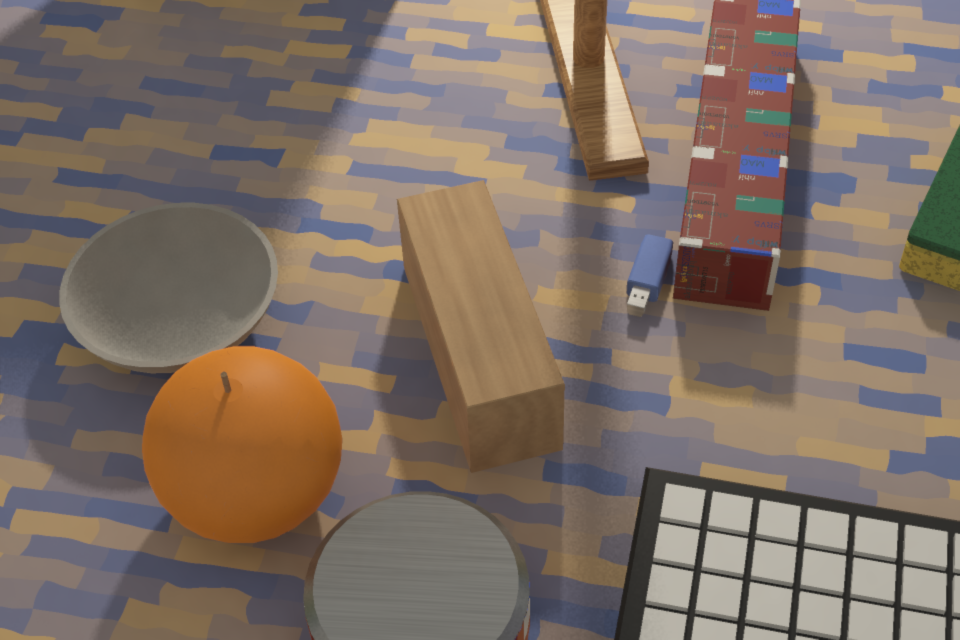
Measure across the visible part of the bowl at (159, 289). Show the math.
Physical span ≈ 9.7 cm
Edges: (67, 327), (270, 244)
Span in pixels = √((270 - 67)² + (327 - 244)²) = 219 px
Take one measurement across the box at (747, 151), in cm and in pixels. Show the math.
Physical span ≈ 4.4 cm
Edges: (693, 144), (787, 156)
Span in pixels = √((787 - 693)² + (156 - 144)²) = 95 px
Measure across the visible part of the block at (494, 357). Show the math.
Physical span ≈ 12.9 cm
Edges: (440, 190), (527, 458)
Span in pixels = √((527 - 440)² + (458 - 190)²) = 282 px
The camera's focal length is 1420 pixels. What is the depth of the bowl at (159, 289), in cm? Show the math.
Distance from the camera = focal length × physical span / span in pixels = 1420 × 9.7 / 219 = 62.9 cm
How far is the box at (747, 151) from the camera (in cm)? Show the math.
Distance from the camera = focal length × physical span / span in pixels = 1420 × 4.4 / 95 = 65.8 cm
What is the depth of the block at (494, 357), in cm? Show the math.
Distance from the camera = focal length × physical span / span in pixels = 1420 × 12.9 / 282 = 65.0 cm
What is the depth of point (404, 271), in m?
0.677
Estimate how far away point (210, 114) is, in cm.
75.1
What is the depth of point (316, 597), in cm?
52.9
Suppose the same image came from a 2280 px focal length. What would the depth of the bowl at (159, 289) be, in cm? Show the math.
Distance from the camera = focal length × physical span / span in pixels = 2280 × 9.7 / 219 = 101.0 cm
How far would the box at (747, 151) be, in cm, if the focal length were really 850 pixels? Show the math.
Distance from the camera = focal length × physical span / span in pixels = 850 × 4.4 / 95 = 39.4 cm
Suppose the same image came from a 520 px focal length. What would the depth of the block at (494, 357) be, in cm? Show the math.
Distance from the camera = focal length × physical span / span in pixels = 520 × 12.9 / 282 = 23.8 cm
